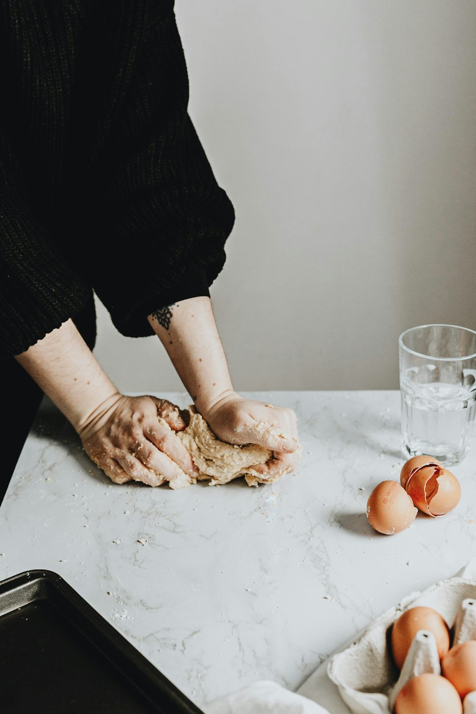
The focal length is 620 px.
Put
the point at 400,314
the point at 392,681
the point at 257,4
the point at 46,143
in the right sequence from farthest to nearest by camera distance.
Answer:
the point at 400,314 → the point at 257,4 → the point at 46,143 → the point at 392,681

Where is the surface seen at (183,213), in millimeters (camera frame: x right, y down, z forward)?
(-79, -207, 900)

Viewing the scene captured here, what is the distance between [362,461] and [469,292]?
3.34 feet

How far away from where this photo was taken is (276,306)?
1784mm

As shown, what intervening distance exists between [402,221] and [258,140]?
0.43m

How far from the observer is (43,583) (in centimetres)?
62

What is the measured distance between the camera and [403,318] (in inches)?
69.7

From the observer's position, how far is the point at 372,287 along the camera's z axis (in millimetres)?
1737

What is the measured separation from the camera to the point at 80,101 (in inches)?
35.6

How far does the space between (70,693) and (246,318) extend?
1.35 m

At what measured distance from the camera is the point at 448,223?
1633 mm

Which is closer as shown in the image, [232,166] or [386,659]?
[386,659]

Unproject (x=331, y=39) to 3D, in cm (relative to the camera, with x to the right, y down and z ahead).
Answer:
(22, -75, 148)

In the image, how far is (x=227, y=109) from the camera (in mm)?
1564

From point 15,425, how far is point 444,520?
641 mm

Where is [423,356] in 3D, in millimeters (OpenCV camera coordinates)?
(241, -1, 812)

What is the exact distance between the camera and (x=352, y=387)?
190 centimetres

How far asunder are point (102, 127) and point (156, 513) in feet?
1.77

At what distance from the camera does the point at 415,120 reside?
153cm

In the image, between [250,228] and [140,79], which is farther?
[250,228]

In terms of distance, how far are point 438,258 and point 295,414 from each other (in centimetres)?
96

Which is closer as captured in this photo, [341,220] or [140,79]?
[140,79]

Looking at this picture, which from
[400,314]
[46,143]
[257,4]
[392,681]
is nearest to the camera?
[392,681]
